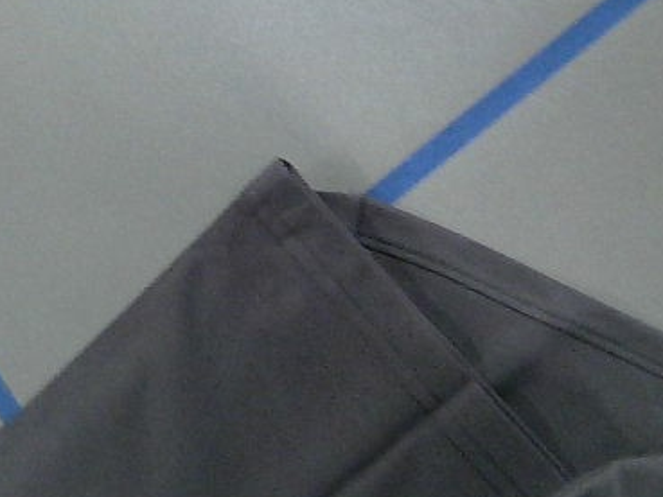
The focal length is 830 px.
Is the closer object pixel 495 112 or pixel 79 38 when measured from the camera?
pixel 495 112

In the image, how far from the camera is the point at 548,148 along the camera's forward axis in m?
0.290

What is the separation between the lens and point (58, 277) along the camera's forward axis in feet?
1.043

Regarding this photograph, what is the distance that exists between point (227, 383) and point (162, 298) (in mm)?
40

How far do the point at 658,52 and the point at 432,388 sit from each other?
5.39 inches

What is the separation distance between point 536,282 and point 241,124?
120 mm

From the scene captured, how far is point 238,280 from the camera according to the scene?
30.3cm

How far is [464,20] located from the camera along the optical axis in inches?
11.81

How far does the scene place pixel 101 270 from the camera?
31.5 centimetres

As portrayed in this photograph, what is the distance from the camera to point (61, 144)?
32.2 cm

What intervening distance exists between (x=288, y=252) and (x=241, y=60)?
0.075 metres

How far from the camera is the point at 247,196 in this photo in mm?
305

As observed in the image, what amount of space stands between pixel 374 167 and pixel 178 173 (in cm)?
7.4

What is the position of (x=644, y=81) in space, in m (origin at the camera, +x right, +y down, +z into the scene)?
(0.105, -0.056, 0.289)

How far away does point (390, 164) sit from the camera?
0.297m

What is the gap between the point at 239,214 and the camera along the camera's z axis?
305mm

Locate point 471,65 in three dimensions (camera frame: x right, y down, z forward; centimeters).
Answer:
(4.9, -6.4, 29.8)

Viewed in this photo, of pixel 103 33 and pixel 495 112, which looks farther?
pixel 103 33

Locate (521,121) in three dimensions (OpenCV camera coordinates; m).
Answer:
(0.066, -0.044, 0.293)

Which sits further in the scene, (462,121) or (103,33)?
(103,33)
